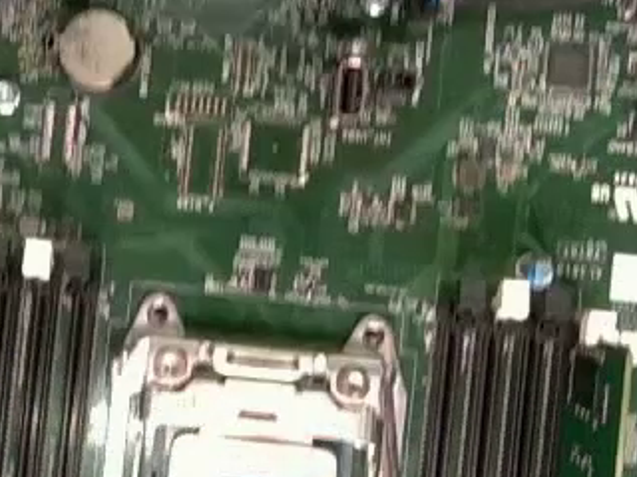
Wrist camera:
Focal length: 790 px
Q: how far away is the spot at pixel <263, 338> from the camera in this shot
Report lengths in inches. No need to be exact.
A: Roughly 8 in from the viewpoint.
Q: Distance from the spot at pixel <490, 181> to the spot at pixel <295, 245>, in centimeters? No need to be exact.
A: Somewhere around 5 cm.
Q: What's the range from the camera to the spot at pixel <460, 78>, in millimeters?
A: 211 mm from the camera.
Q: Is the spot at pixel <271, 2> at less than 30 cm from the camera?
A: Yes.
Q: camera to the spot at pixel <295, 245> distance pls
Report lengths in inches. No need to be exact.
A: Looks like 8 in.
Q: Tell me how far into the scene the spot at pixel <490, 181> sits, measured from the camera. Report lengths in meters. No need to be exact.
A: I'd estimate 0.21 m.
